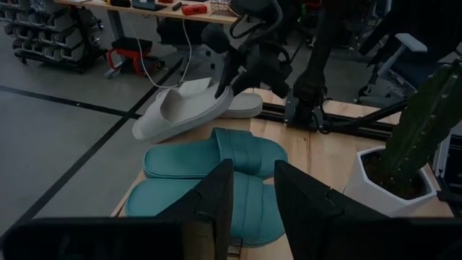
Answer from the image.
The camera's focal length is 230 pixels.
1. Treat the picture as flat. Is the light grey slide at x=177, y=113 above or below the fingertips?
above
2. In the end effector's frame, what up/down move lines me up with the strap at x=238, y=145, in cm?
10.7 down
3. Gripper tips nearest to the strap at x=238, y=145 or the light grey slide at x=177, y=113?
strap
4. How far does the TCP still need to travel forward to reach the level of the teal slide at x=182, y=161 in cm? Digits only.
27.7
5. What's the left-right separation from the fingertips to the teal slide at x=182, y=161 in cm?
10.1 to the left
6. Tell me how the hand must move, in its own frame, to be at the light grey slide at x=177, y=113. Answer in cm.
12.8 to the left / 7.5 down / 38.0 forward
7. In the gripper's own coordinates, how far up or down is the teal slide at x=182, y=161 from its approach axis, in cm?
13.6 down
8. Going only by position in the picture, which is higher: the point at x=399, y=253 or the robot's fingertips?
the robot's fingertips
